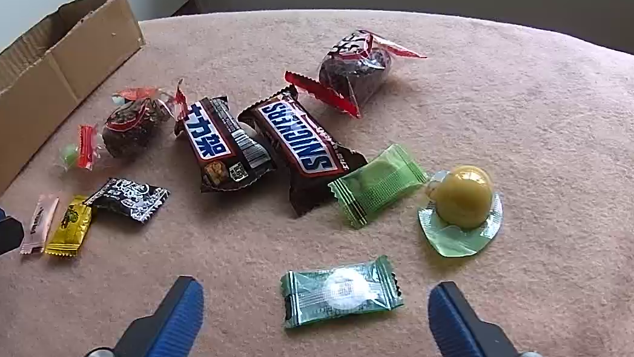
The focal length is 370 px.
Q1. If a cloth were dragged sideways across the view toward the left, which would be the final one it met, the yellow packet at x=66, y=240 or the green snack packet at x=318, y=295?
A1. the yellow packet

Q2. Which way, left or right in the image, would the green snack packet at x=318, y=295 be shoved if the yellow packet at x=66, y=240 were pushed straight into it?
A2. right

